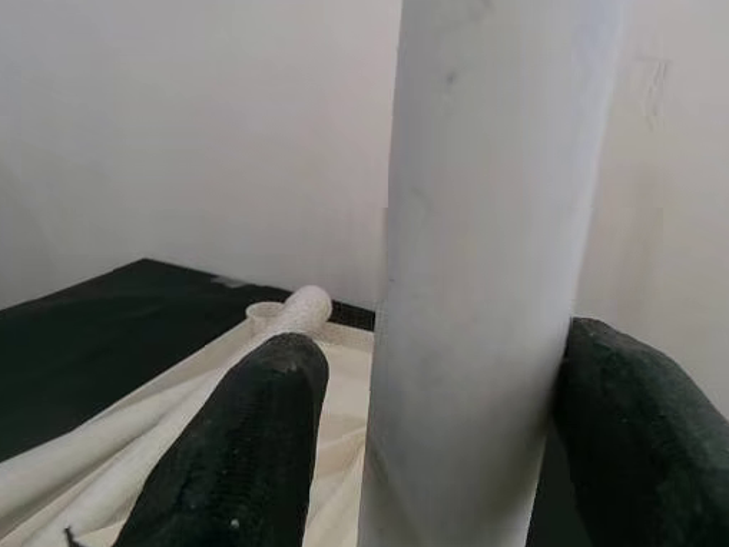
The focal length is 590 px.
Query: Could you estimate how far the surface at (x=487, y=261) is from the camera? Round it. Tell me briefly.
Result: 8 centimetres.
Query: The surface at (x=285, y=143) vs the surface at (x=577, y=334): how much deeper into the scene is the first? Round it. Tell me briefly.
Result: Just about 73 centimetres.
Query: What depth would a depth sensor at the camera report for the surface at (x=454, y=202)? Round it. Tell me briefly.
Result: About 8 centimetres from the camera.
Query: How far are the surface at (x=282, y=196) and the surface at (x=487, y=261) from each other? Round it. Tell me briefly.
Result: I get 79 centimetres.
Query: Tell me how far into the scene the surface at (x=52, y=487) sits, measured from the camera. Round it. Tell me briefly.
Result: I'd say 41 centimetres.
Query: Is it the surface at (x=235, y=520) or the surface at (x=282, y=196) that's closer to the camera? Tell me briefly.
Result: The surface at (x=235, y=520) is closest.
